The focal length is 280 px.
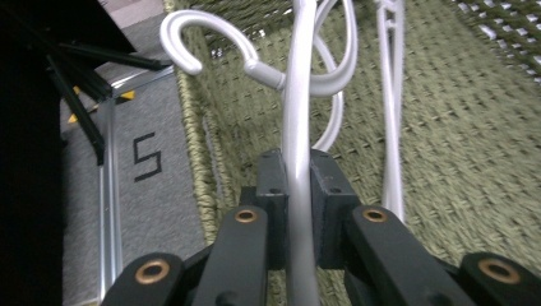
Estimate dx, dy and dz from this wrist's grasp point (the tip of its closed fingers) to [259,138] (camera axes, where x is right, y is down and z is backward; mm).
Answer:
(-20, -21, -144)

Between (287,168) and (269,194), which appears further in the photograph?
(287,168)

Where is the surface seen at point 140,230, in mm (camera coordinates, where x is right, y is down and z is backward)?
(-460, 273, -979)

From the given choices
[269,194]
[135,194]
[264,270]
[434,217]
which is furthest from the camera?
[135,194]

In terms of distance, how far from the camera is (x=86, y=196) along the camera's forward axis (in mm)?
1078

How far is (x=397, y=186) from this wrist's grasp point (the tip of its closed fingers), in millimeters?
129

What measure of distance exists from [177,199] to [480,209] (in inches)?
37.36

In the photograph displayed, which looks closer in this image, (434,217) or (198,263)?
(198,263)

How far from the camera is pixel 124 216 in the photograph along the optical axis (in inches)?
39.90

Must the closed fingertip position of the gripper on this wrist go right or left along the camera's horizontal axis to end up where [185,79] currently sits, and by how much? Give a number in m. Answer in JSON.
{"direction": "left", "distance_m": 0.057}

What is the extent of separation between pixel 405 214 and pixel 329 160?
128 mm

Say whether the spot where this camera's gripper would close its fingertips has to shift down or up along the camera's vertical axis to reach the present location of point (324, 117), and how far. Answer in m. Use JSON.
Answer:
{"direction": "up", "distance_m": 0.039}

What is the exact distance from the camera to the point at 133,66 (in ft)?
4.23

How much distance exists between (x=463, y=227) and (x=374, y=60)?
0.16 metres

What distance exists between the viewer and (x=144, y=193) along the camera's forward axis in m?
1.04

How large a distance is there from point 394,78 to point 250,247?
238 mm

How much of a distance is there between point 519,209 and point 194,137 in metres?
0.22

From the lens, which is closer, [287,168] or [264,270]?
[264,270]

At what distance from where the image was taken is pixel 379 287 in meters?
0.06

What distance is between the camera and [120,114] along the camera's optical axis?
1.23m

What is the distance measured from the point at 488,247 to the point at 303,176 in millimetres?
168

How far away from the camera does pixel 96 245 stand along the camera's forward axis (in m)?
0.99

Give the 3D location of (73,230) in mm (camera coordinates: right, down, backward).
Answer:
(-741, 289, -1031)

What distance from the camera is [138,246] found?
0.95 m

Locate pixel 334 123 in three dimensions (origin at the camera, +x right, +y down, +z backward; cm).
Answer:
(5.2, -2.5, -22.5)

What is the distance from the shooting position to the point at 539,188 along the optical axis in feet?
0.63

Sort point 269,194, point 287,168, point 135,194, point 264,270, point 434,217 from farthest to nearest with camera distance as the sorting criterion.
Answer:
point 135,194 > point 434,217 > point 287,168 > point 269,194 > point 264,270
